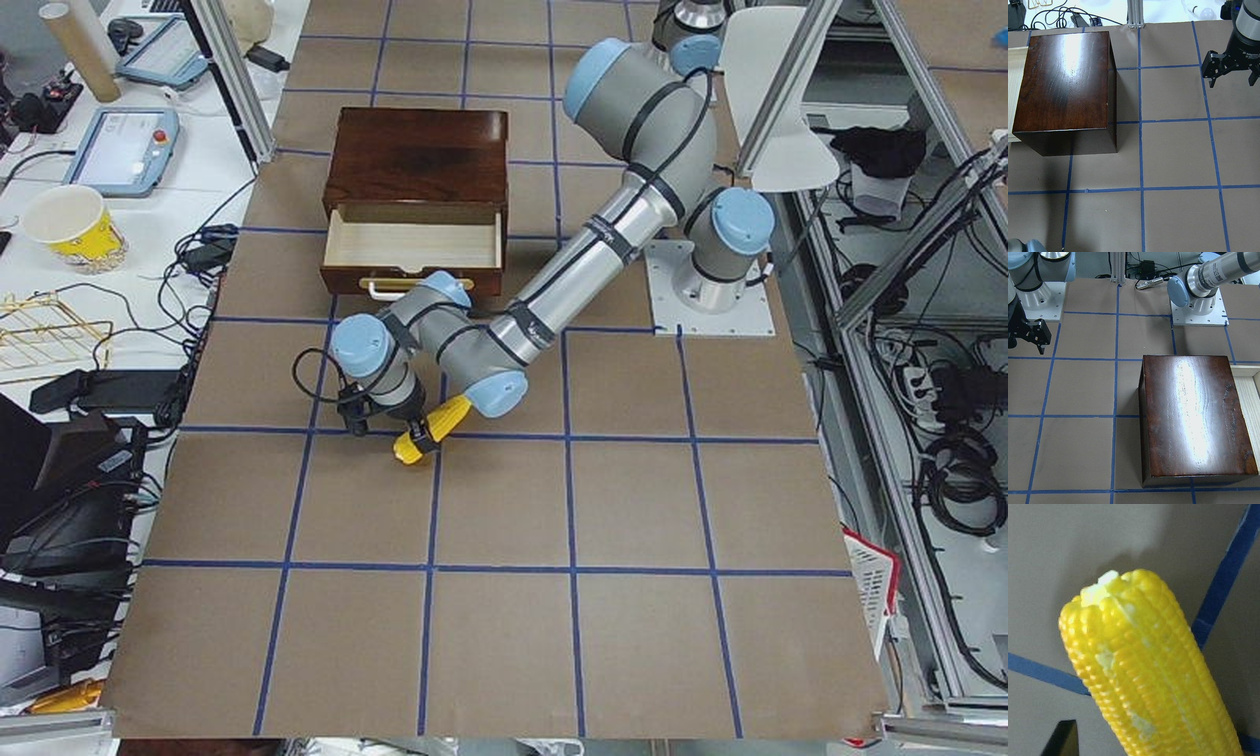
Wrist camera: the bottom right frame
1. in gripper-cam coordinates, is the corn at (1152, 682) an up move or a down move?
Camera frame says up.
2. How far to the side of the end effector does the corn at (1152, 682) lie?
Estimate: 0.5 in to the left.
